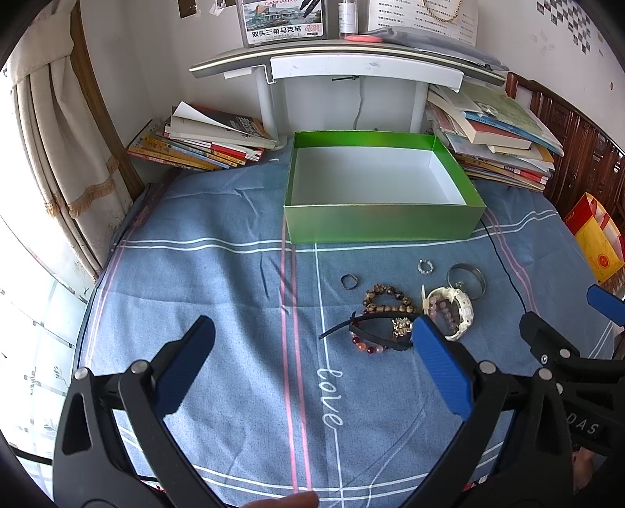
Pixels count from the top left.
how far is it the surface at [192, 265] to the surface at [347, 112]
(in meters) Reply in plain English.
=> It comes to 0.493 m.
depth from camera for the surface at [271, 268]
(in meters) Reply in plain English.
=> 0.309 m, roughly.
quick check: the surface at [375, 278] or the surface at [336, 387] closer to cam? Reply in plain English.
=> The closer one is the surface at [336, 387].
